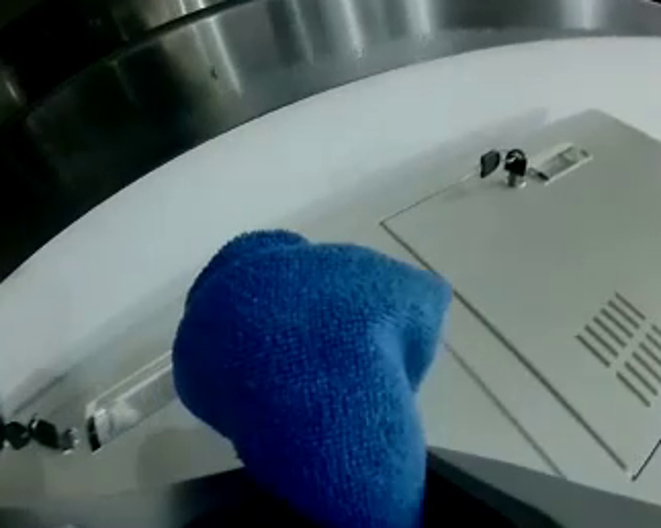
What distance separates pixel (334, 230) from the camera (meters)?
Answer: 0.273 meters
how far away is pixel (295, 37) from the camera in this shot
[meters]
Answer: 0.194 meters
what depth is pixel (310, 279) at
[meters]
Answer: 0.070 meters
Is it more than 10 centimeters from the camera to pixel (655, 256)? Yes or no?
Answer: yes
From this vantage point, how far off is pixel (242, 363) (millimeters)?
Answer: 64 millimeters
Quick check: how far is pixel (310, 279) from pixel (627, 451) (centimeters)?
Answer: 19.4 centimeters
